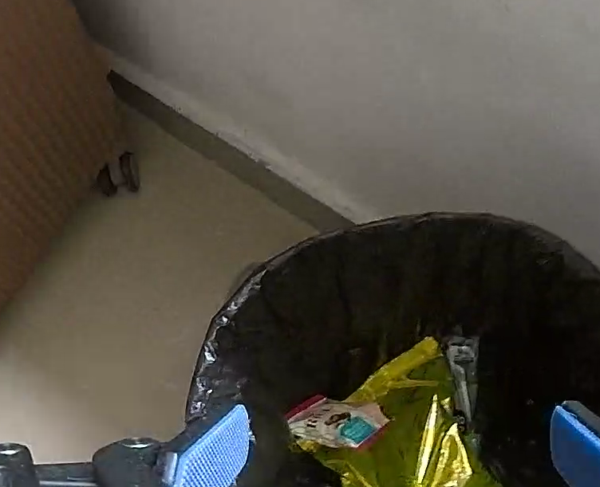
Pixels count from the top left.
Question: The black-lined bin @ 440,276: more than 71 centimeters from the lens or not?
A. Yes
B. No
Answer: B. No

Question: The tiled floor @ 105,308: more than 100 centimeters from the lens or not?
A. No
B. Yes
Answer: A. No

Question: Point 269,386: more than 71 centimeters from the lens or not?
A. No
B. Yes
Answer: A. No

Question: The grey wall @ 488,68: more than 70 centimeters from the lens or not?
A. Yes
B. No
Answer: B. No

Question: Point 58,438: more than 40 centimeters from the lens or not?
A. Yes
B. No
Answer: A. Yes

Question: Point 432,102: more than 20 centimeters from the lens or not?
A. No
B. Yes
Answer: B. Yes

